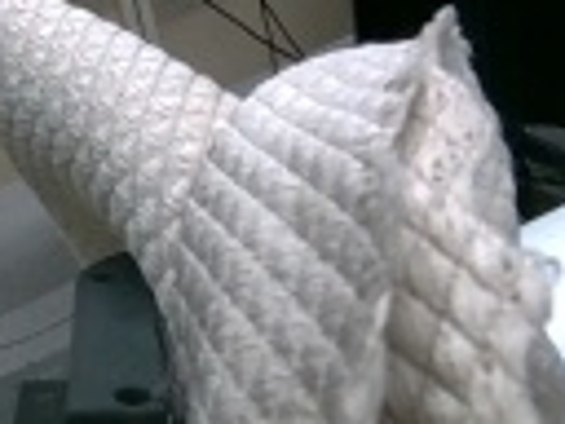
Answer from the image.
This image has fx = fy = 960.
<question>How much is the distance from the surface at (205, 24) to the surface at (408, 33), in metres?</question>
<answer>Close to 0.381 metres.</answer>
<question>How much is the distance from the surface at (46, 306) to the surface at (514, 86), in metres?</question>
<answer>Close to 0.998 metres.</answer>
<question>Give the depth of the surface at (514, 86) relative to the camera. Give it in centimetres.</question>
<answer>Maybe 171.3 centimetres.</answer>
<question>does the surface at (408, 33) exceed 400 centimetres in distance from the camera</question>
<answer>no</answer>
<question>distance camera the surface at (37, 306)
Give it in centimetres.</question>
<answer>Roughly 196.6 centimetres.</answer>
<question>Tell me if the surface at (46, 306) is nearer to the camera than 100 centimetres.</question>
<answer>no</answer>
